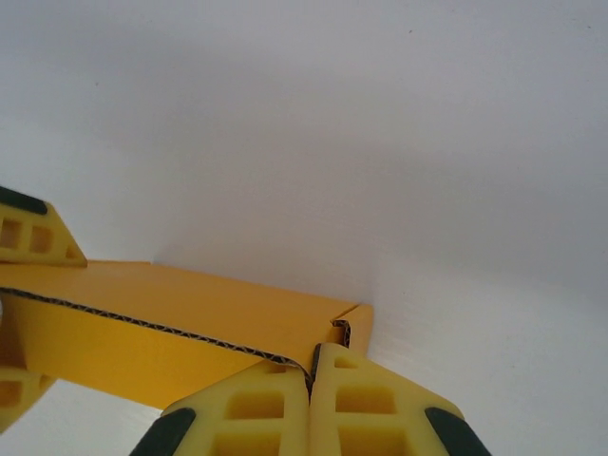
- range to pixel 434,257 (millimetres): 208
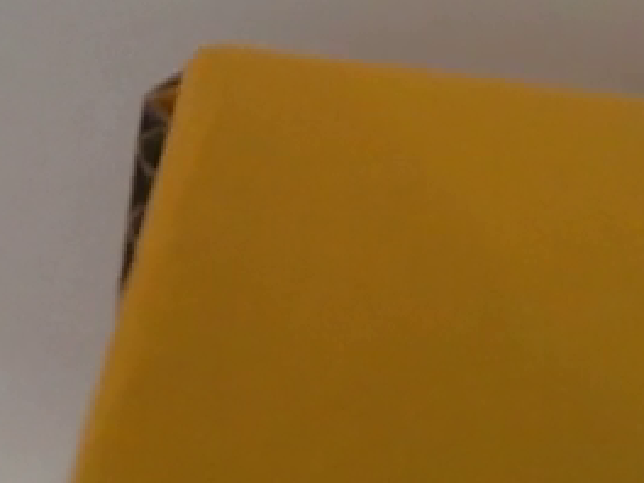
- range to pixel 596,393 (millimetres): 62
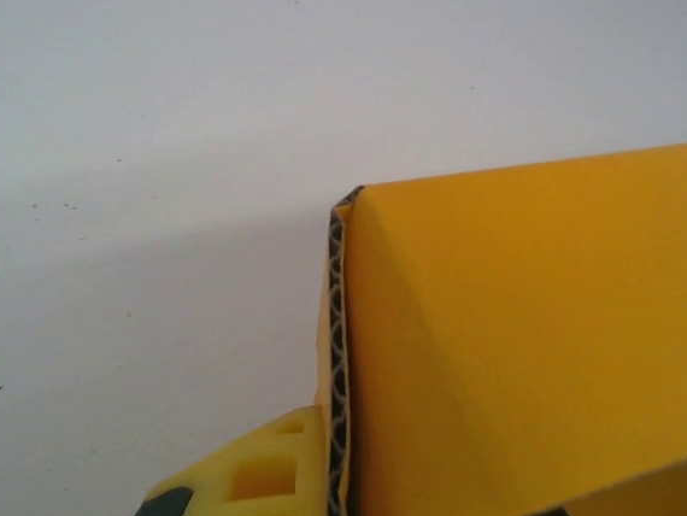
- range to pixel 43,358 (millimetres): 132
